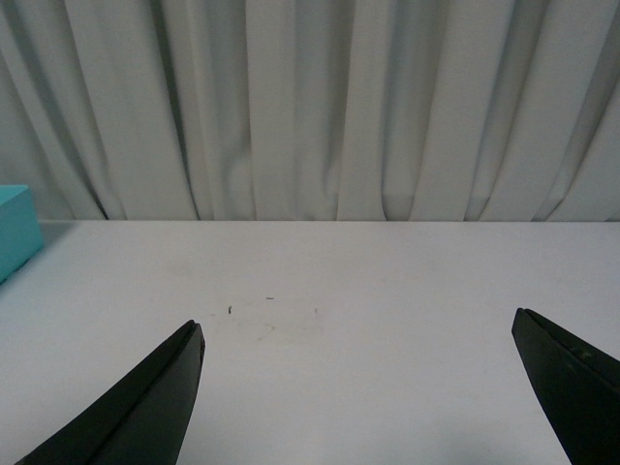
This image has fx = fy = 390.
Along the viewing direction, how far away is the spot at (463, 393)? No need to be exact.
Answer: Roughly 38 centimeters.
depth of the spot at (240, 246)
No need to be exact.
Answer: The spot at (240, 246) sits about 62 centimeters away.
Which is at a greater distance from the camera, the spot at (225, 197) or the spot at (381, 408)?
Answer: The spot at (225, 197) is farther.
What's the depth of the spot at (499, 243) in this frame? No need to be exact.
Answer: Roughly 63 centimeters.
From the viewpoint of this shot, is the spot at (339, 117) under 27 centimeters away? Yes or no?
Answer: no
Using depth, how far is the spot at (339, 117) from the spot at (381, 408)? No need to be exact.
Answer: Approximately 39 centimeters.
